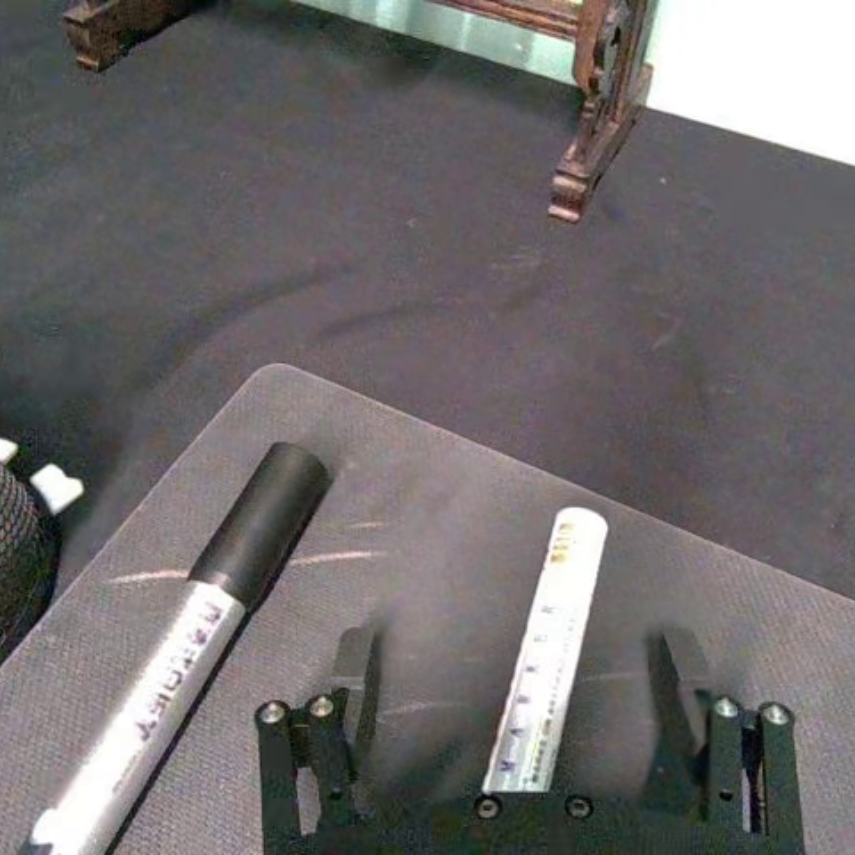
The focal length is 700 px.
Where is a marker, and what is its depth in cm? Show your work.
Position in the image: (237, 565)
Opposite edges: (157, 648), (207, 679)
Apparent size = √((207 - 157)² + (679 - 648)²) = 59 px
Physical size ≈ 1.4 cm
Depth = focal length × physical size / apparent size = 700 × 1.4 / 59 = 16.6 cm
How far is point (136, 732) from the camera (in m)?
0.16
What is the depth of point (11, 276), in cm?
26.1
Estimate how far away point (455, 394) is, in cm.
23.7
